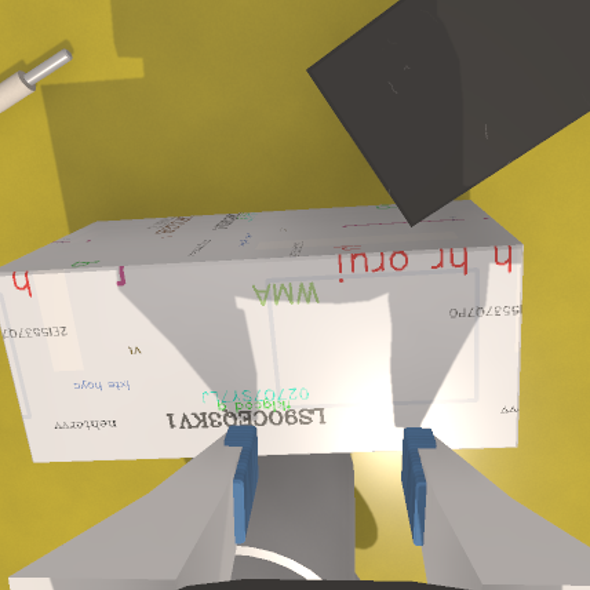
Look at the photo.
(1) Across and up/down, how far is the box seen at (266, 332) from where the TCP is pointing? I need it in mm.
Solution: 17 millimetres to the left, 28 millimetres up
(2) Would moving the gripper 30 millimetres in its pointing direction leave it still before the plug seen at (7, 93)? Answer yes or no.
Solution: yes
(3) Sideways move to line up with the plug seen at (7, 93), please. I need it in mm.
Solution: 109 millimetres to the left
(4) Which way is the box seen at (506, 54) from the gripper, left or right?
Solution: right
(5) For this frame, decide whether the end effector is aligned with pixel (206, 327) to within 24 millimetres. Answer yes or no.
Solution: no
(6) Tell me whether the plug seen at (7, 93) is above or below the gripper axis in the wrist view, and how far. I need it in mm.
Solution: 91 millimetres up
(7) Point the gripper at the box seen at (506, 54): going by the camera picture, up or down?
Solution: up
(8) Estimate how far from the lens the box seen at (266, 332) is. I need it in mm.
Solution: around 146 millimetres
